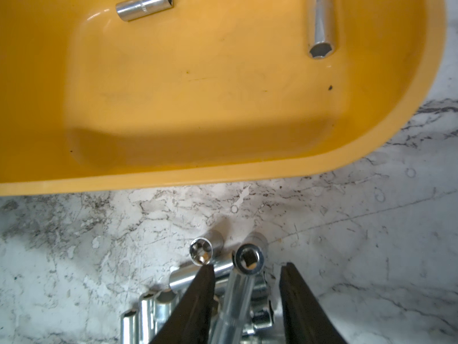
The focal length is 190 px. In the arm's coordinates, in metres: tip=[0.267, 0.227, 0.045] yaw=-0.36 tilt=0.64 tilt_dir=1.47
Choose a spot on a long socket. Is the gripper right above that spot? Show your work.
Long socket: at (247, 264)
Going straight down, the gripper lands at: (252, 270)
Error right in the picture ≈ -0.003 m
Error up in the picture ≈ 0.002 m
Picture right, in the arm's axes = (cos(yaw), sin(yaw)) = (cos(-0.36), sin(-0.36)) = (0.936, -0.352)
Picture up, in the arm's axes = (-sin(yaw), cos(yaw)) = (0.352, 0.936)
Move = error right × picture right + error up × picture up = -0.003 × (0.936, -0.352) + 0.002 × (0.352, 0.936) = (-0.002, 0.003) m
Goal = tip + move = (0.267, 0.227) + (-0.002, 0.003) = (0.265, 0.230) m
Distance to move = √((-0.002)² + 0.003²) = 0.004 m
Lined up (within 0.02 m)? 0.004 < 0.02, so yes
